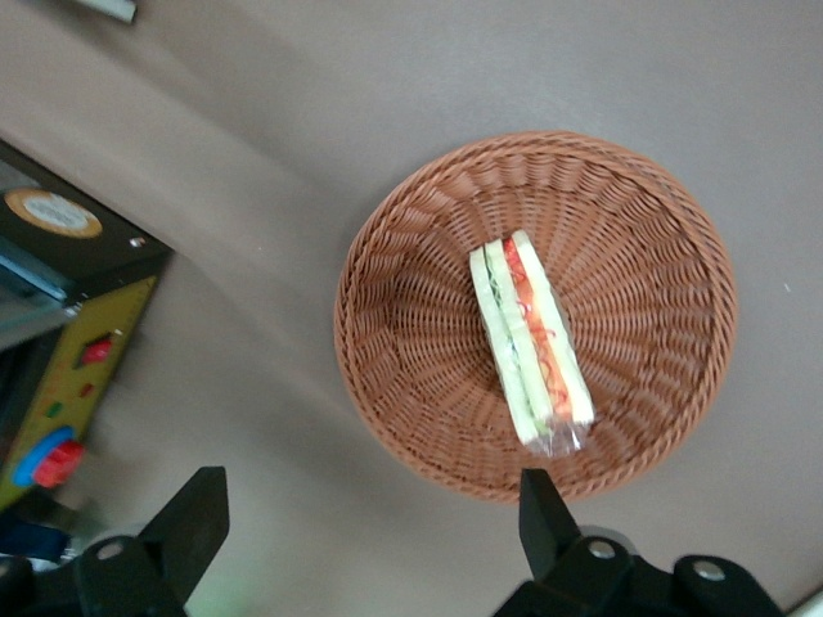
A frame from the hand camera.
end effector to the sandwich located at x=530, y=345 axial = 17.2 cm
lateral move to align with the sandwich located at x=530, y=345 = right by 9.0 cm
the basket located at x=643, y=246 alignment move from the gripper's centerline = right by 19.2 cm, then up by 6.8 cm
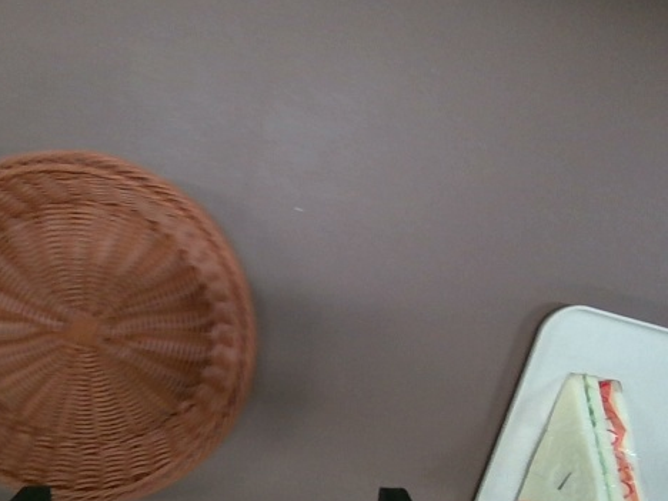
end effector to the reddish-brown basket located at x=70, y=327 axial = 32.2 cm
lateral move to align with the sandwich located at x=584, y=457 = right by 29.3 cm
